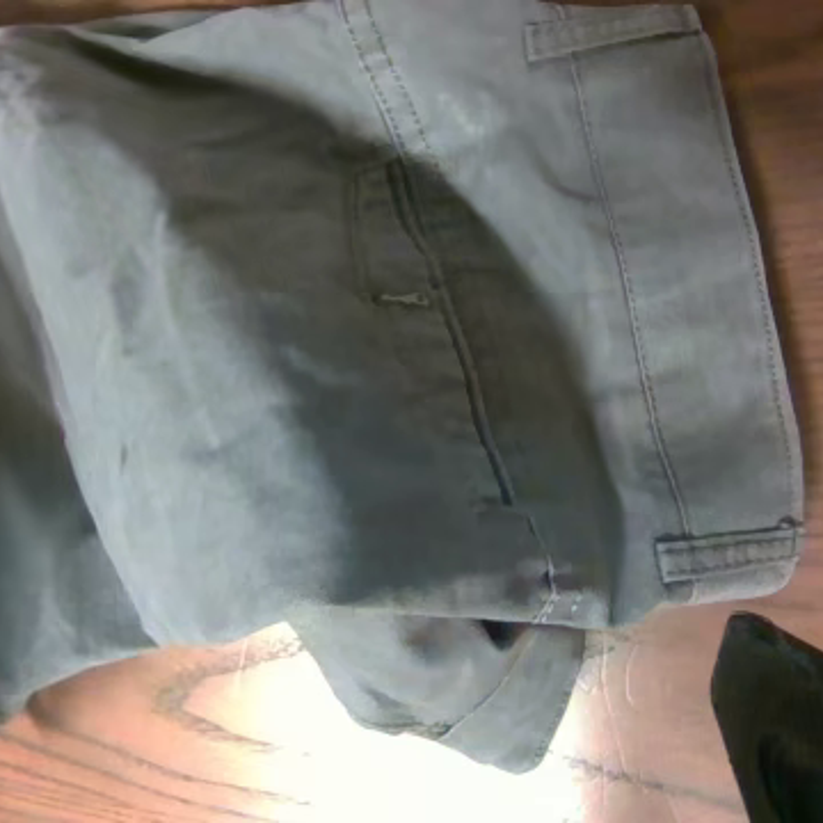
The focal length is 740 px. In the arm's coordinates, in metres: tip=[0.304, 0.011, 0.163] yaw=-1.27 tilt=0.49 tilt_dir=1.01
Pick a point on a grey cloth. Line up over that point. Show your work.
Grey cloth: at (202, 328)
Going straight down, the gripper lands at: (512, 477)
Offset right in the image ≈ -0.067 m
Offset up in the image ≈ 0.049 m
Image right, in the arm's axes = (cos(yaw), sin(yaw)) = (cos(-1.27), sin(-1.27)) = (0.296, -0.955)
Image up, in the arm's axes = (-sin(yaw), cos(yaw)) = (0.955, 0.296)
Move = offset right · image right + offset up · image up = -0.067 · (0.296, -0.955) + 0.049 · (0.955, 0.296) = (0.027, 0.078) m
Target = tip + move = (0.304, 0.011) + (0.027, 0.078) = (0.331, 0.089) m
Distance to move = √(0.027² + 0.078²) = 0.083 m
Already lined up (within 0.02 m)? 0.083 ≥ 0.02, so no
